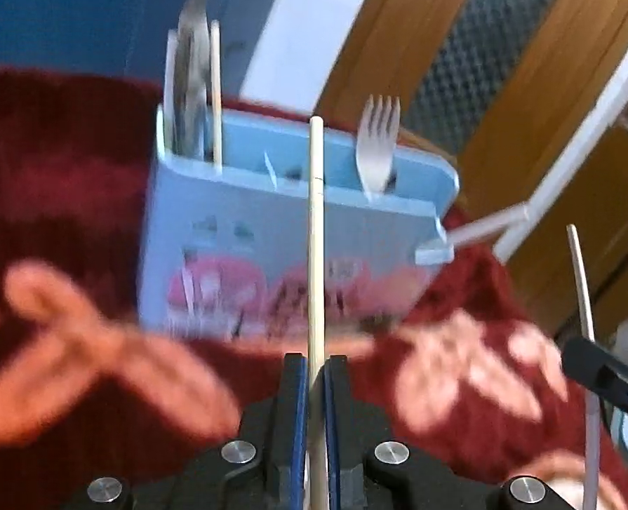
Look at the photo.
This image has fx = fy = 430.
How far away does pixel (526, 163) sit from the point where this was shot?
1419 mm

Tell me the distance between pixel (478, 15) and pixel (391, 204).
1359 mm

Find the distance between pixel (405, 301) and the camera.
292 mm

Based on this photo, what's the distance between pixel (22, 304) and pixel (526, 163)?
1572 mm

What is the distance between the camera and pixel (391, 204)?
213 mm

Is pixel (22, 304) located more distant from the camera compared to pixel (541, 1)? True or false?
False

